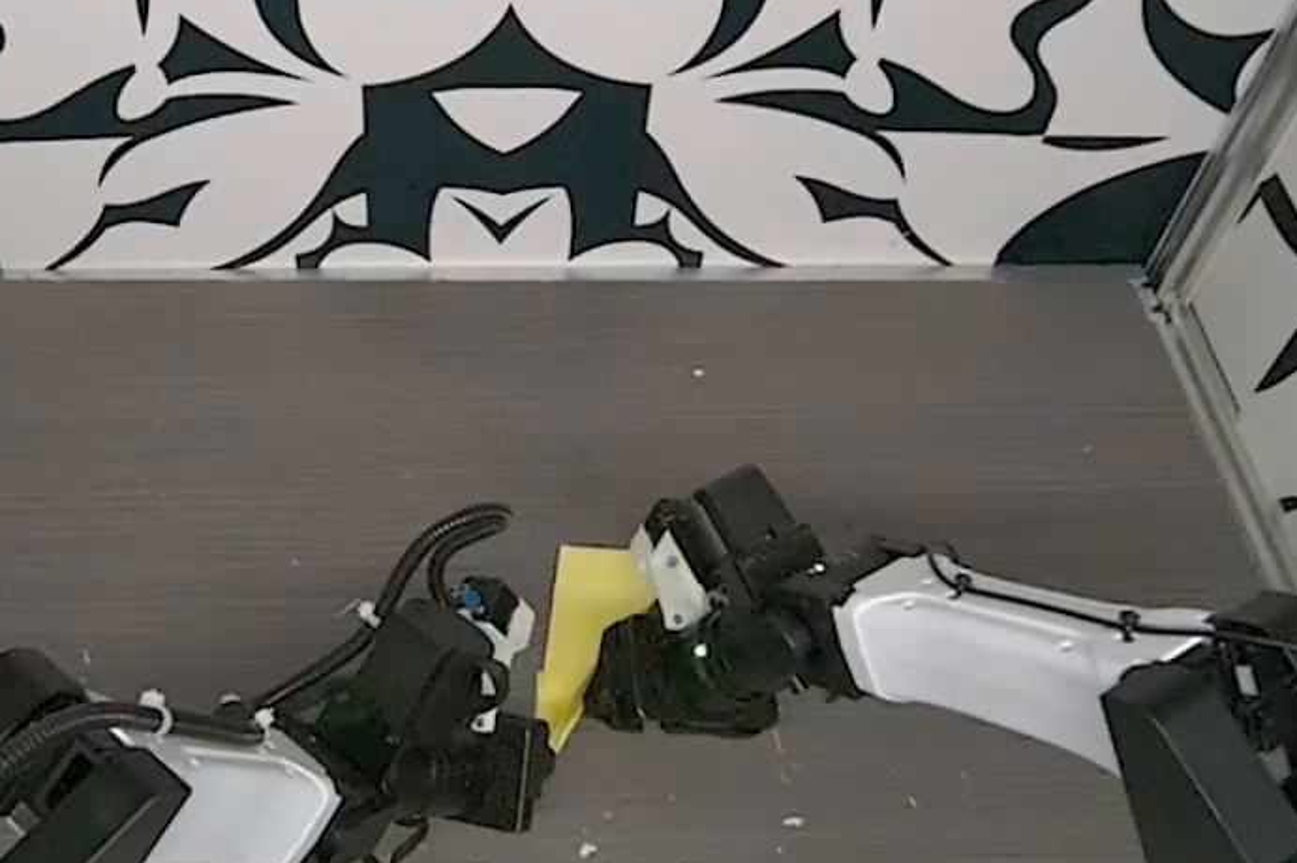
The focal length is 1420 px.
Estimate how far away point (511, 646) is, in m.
0.886
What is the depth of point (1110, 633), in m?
0.568
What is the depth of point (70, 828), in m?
0.502
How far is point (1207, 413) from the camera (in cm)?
121.1
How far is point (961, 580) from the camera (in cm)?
64.9
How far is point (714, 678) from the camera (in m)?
0.829
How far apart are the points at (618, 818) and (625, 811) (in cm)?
0.7
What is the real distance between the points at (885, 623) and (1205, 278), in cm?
77.2
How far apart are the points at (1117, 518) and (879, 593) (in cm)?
50.8
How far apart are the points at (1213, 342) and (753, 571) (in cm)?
73.1
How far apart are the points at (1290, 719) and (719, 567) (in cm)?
30.4
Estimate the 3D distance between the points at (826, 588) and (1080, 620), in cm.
15.0
